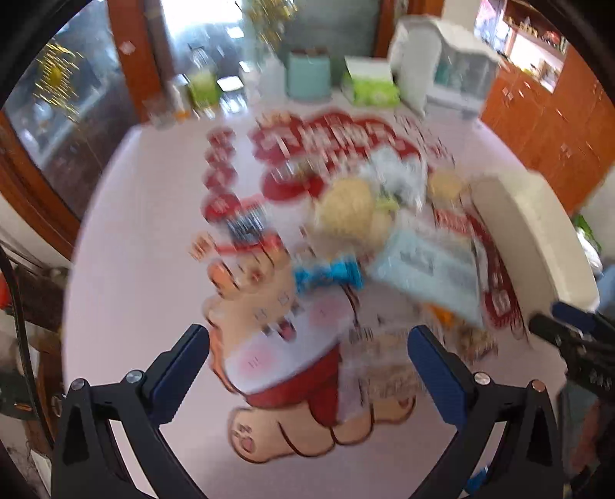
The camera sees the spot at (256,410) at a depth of 0.203 m.
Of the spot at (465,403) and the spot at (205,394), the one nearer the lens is the spot at (465,403).
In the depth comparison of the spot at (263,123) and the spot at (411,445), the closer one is the spot at (411,445).
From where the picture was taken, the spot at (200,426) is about 0.188 m away.
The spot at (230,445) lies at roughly 0.182 m from the camera.
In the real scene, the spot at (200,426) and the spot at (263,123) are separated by 0.534 m, point to point.
